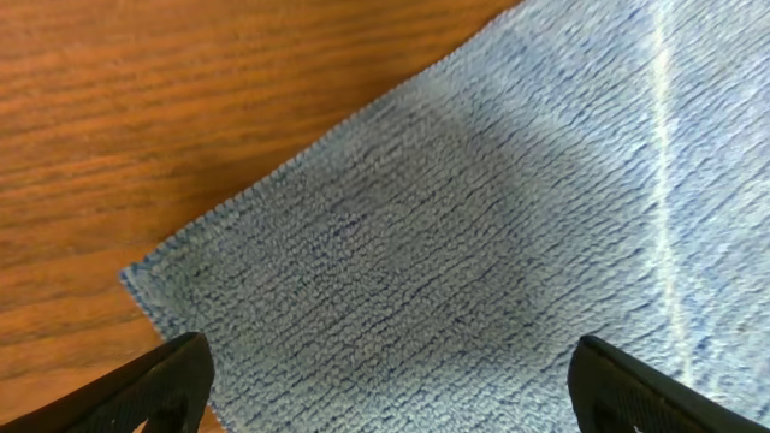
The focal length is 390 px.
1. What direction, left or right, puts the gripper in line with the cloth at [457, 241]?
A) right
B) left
A) right
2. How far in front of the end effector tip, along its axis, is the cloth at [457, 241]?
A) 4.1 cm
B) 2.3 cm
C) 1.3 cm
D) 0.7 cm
A) 4.1 cm
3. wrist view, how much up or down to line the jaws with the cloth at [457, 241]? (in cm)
0.8 cm up
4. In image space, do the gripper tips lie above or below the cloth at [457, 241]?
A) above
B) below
B) below
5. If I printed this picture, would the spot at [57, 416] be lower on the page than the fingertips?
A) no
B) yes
B) yes
